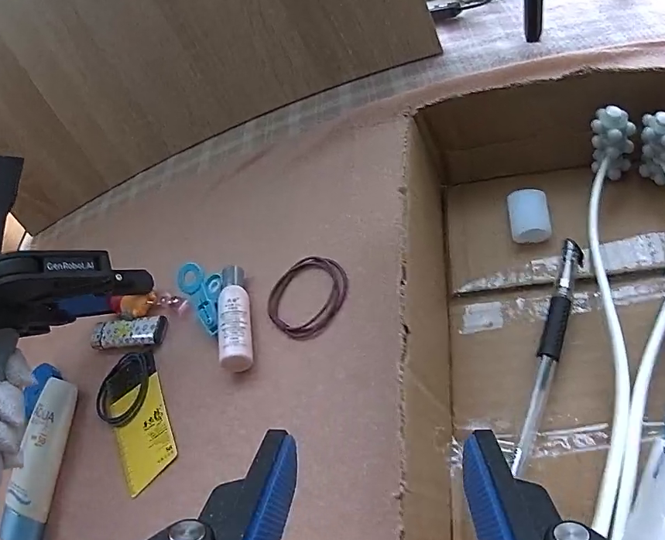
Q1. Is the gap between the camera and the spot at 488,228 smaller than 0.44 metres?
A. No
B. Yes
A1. B

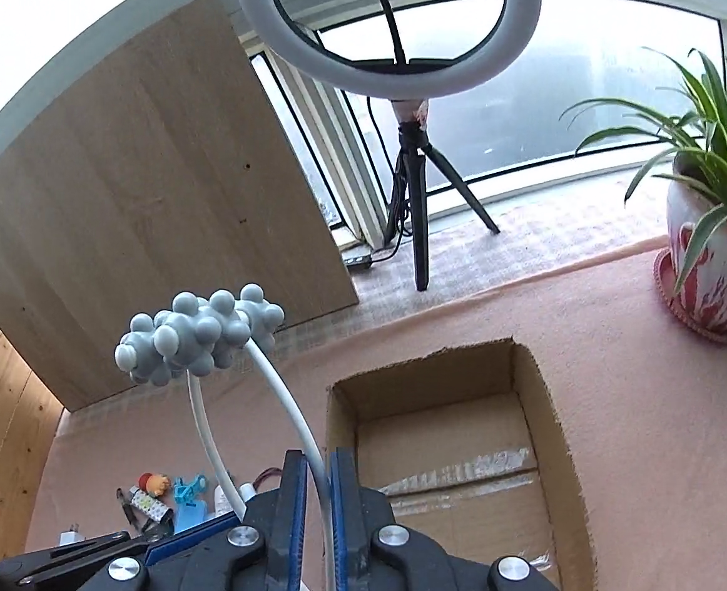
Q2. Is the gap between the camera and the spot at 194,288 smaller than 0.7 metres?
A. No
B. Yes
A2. B

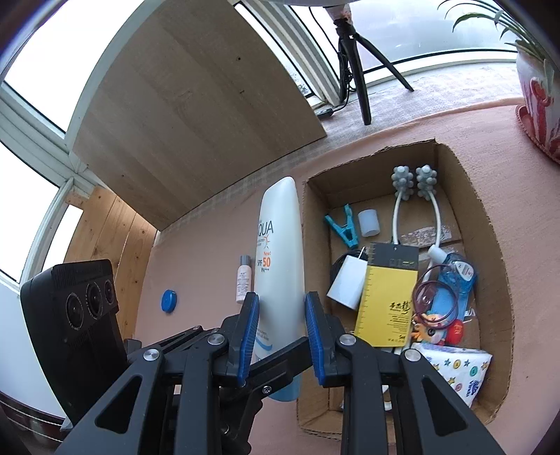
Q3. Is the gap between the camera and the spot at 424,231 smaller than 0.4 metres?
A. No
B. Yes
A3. B

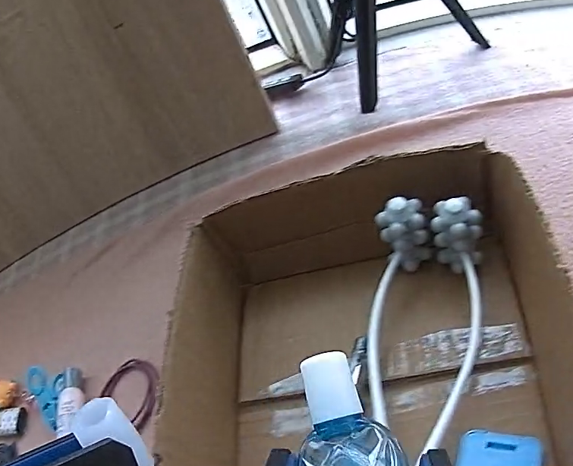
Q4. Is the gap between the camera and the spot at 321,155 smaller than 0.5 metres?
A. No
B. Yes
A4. B

